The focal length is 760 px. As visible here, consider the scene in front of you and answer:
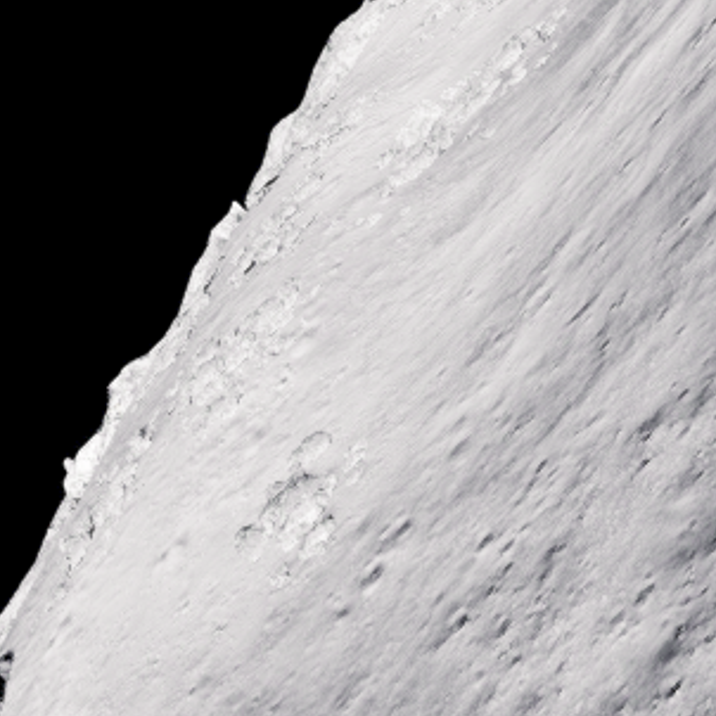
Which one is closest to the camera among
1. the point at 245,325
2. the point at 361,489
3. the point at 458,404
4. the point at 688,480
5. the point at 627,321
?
the point at 688,480

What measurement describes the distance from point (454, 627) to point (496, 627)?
116 cm

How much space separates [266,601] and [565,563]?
10.4 metres

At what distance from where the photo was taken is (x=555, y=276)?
734 inches

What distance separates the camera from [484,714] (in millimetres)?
11114

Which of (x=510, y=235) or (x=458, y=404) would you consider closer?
(x=458, y=404)

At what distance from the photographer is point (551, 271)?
19057mm

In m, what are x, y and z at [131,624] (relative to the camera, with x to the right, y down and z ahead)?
(-7.97, 9.26, 25.83)

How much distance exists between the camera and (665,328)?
44.0 feet

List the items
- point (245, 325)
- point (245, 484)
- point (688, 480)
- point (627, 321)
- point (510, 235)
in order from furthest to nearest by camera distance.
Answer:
point (245, 325) > point (245, 484) > point (510, 235) > point (627, 321) > point (688, 480)

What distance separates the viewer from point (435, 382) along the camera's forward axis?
20.6m

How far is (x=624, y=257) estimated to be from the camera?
16161mm

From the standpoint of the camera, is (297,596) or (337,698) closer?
(337,698)

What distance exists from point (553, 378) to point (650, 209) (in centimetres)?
405

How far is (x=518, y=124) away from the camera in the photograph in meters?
28.4

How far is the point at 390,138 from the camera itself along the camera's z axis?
131ft

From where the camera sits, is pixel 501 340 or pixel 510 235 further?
pixel 510 235

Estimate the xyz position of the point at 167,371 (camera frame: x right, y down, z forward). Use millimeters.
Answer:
(-11150, 700, 42629)

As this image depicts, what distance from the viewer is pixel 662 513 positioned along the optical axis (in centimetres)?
1071

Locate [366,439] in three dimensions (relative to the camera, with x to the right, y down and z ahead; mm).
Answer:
(81, 2229, 21574)

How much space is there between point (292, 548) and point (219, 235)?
43.3 m

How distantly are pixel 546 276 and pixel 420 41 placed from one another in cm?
3568

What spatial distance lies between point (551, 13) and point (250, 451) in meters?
24.1
